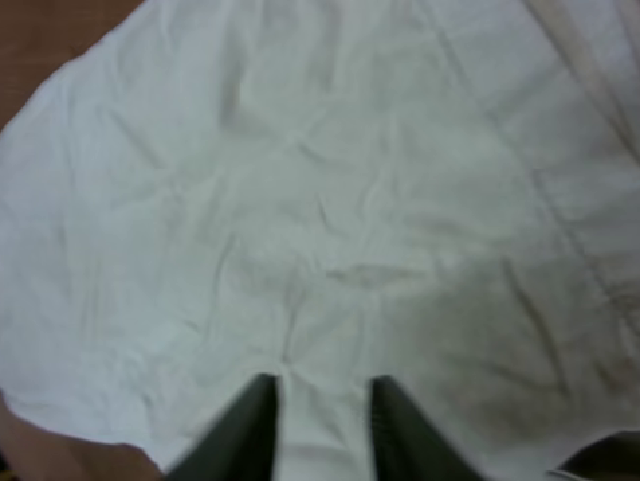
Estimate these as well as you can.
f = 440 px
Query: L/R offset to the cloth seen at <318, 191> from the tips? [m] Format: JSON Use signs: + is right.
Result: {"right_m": -0.003}
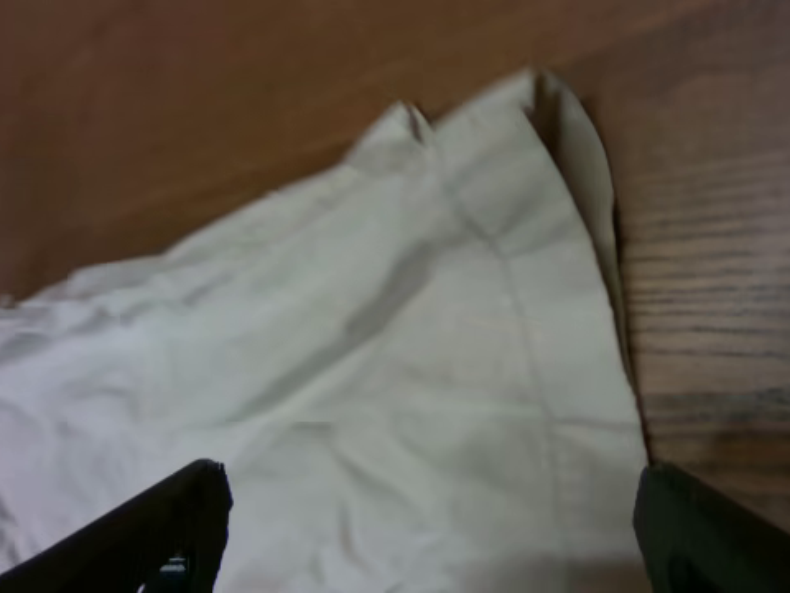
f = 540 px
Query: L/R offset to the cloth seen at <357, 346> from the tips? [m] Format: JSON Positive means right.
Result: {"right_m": -0.029}
